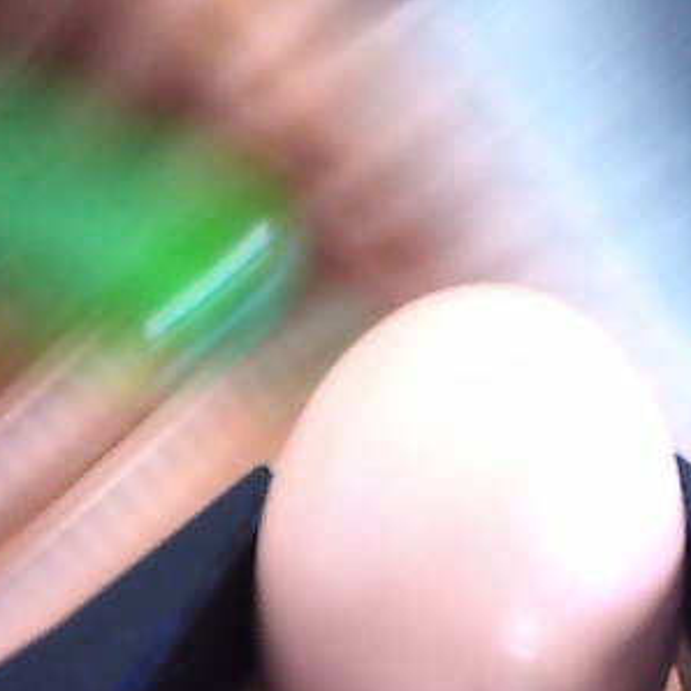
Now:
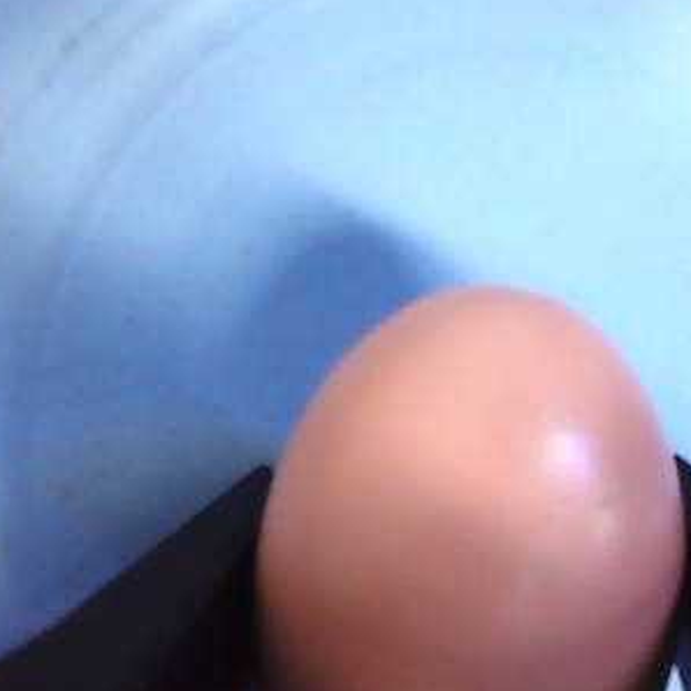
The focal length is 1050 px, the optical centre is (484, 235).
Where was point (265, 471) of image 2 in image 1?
on the gripper
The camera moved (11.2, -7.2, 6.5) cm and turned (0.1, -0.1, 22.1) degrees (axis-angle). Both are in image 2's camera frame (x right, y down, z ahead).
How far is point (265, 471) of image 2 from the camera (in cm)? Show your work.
Same point in image 1: it moves with the camera, so can't triangulate
Depth ≈ 12.4 cm
